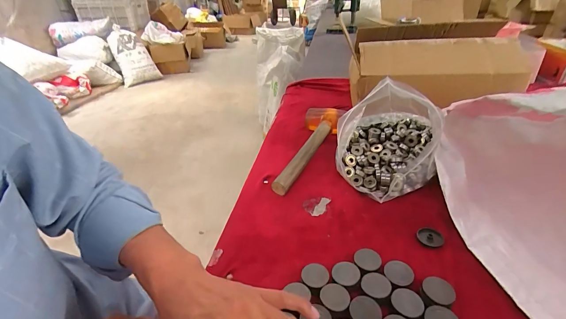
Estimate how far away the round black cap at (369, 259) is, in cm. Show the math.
Opposite edges: (353, 259), (381, 259)
Actual span across the line of sight ≈ 3.5 cm
Span in the image = 381 − 353 = 28 px
Focal length ≈ 280 px
Depth = focal length × actual span ÷ span in the image = 280 × 3.5 ÷ 28 = 35.0 cm
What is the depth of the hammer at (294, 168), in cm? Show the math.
Opposite edges: (327, 107), (284, 195)
Actual span across the line of sight ≈ 20.1 cm
Span in the image = √((327 − 284)² + (195 − 107)²) = 98 px
Depth = focal length × actual span ÷ span in the image = 280 × 20.1 ÷ 98 = 57.4 cm
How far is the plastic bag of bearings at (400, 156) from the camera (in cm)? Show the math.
Opposite edges: (387, 77), (387, 201)
Actual span across the line of sight ≈ 21.9 cm
Span in the image = 201 − 77 = 124 px
Depth = focal length × actual span ÷ span in the image = 280 × 21.9 ÷ 124 = 49.5 cm
